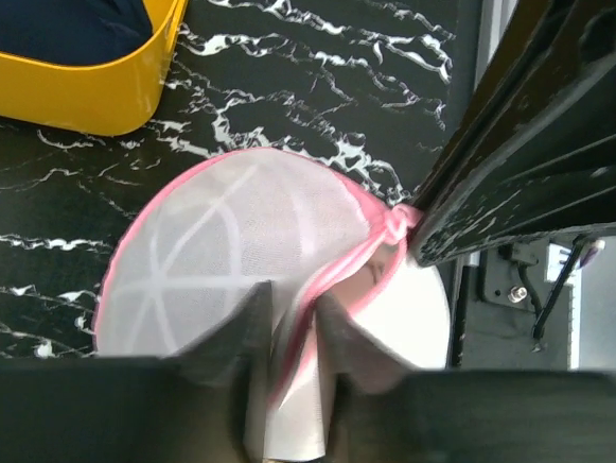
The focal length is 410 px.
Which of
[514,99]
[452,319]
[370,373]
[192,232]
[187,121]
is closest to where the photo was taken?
[370,373]

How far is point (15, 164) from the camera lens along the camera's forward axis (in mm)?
305

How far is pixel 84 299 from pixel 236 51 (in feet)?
0.806

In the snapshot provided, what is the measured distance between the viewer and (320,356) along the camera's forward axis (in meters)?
0.119

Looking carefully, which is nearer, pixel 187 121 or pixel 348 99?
pixel 187 121

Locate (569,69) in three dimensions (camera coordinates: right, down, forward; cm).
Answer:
(5.6, -3.5, 8.9)

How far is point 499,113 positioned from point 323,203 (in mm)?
63

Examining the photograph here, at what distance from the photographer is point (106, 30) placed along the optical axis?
13.08 inches

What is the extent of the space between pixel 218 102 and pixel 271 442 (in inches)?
11.48

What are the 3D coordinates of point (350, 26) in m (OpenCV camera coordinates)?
(0.041, -0.201, 0.411)

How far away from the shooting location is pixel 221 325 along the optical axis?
10.1cm

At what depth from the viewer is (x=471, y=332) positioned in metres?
0.375

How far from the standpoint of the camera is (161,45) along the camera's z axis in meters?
0.253

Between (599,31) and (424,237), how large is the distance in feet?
0.222

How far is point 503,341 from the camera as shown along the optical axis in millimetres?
379

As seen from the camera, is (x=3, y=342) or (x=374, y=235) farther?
(x=3, y=342)

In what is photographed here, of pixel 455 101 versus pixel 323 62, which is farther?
pixel 455 101

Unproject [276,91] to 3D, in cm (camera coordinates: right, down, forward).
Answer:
(-2.9, -12.5, 37.4)

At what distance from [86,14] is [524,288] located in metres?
0.447

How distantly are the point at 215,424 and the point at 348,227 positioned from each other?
0.320 feet

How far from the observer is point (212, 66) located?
36.3cm

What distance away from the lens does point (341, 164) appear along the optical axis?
37.7 cm

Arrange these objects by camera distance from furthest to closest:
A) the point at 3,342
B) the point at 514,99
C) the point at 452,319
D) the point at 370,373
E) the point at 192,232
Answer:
1. the point at 452,319
2. the point at 3,342
3. the point at 192,232
4. the point at 514,99
5. the point at 370,373
